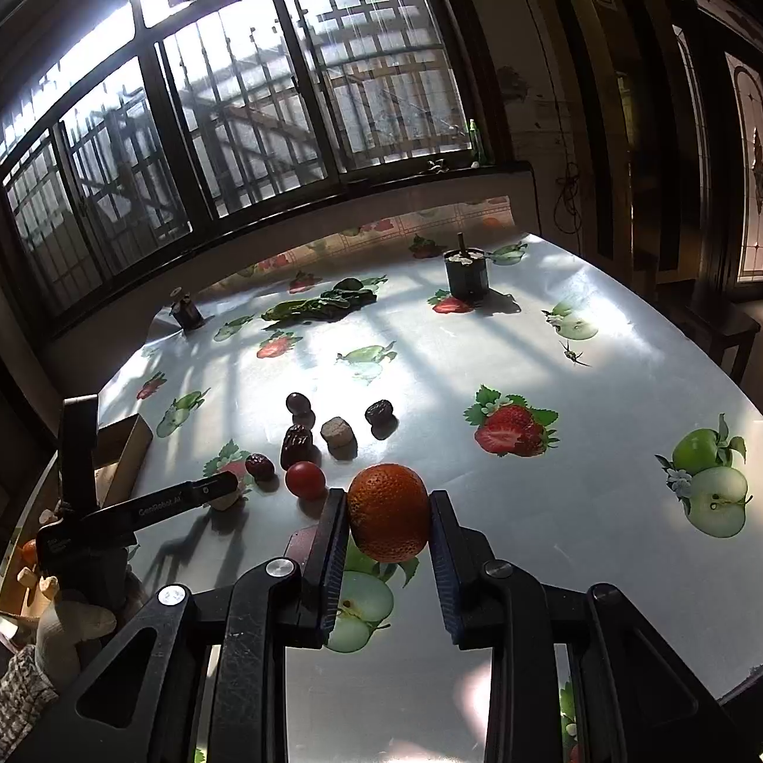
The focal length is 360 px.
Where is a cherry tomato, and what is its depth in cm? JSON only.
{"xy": [306, 480], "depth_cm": 26.8}
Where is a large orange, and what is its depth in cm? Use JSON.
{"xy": [387, 499], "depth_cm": 10.8}
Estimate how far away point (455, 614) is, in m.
0.070
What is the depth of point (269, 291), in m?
0.747
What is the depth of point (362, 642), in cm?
18.2
